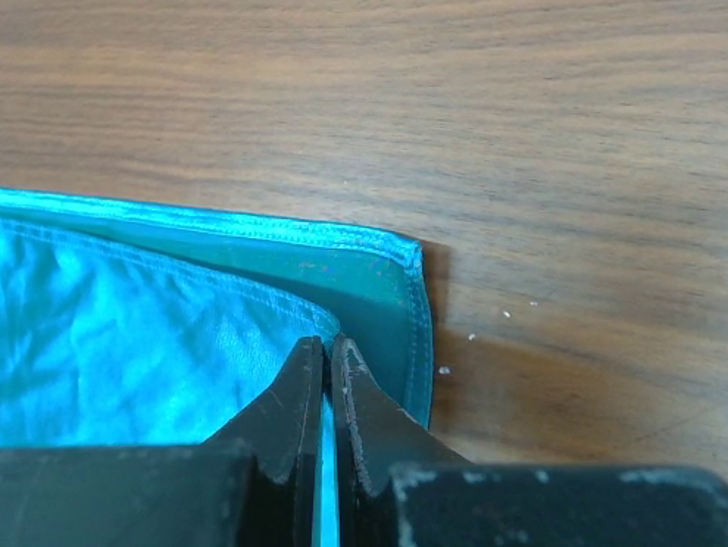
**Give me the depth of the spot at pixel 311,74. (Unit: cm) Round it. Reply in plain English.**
From the viewpoint of this photo, the spot at pixel 311,74 is 21 cm away.

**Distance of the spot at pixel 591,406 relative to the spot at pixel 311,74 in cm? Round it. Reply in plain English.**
The direct distance between the spot at pixel 311,74 and the spot at pixel 591,406 works out to 15 cm.

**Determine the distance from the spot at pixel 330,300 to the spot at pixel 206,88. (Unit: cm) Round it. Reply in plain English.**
As the crow flies, the spot at pixel 330,300 to the spot at pixel 206,88 is 10 cm.

